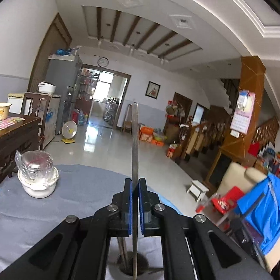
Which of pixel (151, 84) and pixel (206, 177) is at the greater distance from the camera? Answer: Pixel (151, 84)
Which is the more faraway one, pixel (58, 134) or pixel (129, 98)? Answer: Pixel (129, 98)
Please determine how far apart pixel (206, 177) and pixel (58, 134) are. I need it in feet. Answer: 10.5 ft
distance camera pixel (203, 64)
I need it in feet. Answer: 10.6 ft
